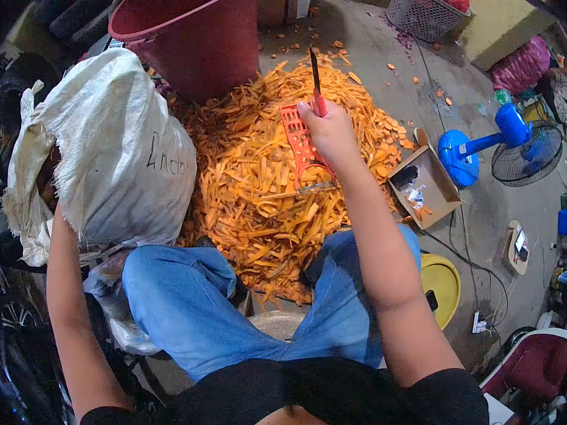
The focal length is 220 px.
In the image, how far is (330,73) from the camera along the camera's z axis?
74.6cm

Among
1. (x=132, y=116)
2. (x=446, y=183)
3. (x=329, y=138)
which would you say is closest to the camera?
(x=329, y=138)

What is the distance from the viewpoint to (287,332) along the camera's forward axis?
19.26 inches

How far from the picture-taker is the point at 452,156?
30.10 inches

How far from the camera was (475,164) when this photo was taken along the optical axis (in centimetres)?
77.9

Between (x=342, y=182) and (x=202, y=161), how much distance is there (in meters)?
0.641

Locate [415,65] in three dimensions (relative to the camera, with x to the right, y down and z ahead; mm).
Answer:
(719, -823, 832)

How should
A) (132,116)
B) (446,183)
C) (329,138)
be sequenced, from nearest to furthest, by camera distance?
(329,138)
(132,116)
(446,183)

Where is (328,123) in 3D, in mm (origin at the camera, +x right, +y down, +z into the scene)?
(52, -105, 237)

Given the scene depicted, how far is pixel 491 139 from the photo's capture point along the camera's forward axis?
0.626 metres

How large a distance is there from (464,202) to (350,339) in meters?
0.953

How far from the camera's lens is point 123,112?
0.288 meters

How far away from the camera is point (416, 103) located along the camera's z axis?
83.2cm

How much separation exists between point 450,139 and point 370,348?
1006 mm

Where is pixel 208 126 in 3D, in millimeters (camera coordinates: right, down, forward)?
(-290, -332, 760)

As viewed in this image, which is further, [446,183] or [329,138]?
[446,183]

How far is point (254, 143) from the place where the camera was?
2.030 ft

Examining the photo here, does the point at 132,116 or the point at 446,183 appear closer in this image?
the point at 132,116

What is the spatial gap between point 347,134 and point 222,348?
399mm

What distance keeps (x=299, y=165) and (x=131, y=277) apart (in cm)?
36.0

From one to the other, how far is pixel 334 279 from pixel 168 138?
486 millimetres

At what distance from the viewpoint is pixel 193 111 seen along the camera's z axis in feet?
2.495
